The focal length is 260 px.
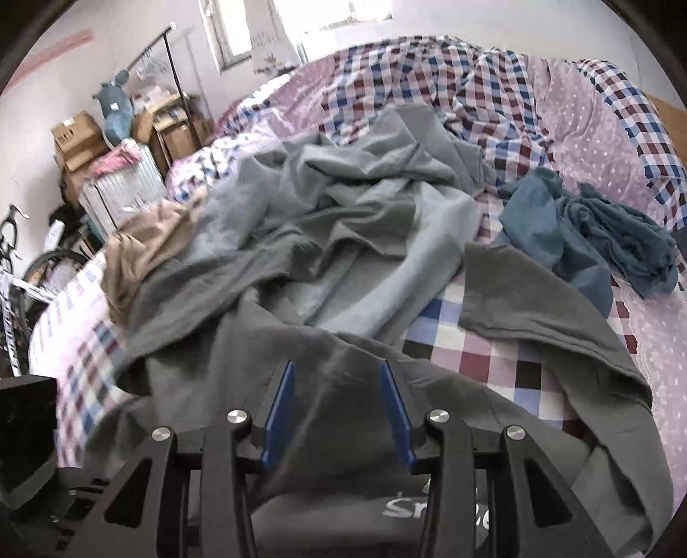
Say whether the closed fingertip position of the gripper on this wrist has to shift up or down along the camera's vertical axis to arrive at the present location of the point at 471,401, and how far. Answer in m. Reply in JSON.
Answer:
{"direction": "down", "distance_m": 0.027}

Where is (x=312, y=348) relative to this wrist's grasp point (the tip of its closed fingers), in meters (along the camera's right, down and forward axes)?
(-0.015, -0.010, 0.008)

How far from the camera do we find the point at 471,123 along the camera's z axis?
1.341 ft

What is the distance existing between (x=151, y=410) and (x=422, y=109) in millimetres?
597

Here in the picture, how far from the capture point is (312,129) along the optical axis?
0.548 metres

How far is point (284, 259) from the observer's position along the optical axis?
0.832ft

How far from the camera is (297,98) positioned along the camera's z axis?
0.579 metres

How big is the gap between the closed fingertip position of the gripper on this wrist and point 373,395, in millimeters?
23

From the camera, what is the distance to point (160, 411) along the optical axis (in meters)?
0.146

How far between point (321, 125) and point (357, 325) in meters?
0.549

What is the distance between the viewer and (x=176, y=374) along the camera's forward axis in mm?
171

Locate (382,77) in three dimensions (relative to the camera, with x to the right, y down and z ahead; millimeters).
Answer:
(107, -543, 475)

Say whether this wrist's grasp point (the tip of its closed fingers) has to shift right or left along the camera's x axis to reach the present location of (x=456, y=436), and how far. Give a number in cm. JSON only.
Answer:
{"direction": "right", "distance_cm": 3.3}

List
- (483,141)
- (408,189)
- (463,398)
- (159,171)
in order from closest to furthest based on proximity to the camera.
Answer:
(463,398), (408,189), (483,141), (159,171)

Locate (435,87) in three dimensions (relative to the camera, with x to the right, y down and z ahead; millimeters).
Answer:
(236, -514, 460)

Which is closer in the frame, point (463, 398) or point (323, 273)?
point (463, 398)

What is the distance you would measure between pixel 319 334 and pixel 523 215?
0.254m

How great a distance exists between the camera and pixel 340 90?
51.1cm

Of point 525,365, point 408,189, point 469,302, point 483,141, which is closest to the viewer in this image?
point 525,365

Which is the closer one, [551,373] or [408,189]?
[551,373]

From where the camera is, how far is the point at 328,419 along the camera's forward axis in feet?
0.418

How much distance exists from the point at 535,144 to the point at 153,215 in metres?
0.740

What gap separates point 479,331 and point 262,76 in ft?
4.551

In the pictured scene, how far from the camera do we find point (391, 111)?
0.394 m

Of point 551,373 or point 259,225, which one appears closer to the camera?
point 551,373

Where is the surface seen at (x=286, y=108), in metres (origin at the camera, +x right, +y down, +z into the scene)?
(-0.149, -0.535, 0.594)

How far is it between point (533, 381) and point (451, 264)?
5.32 inches
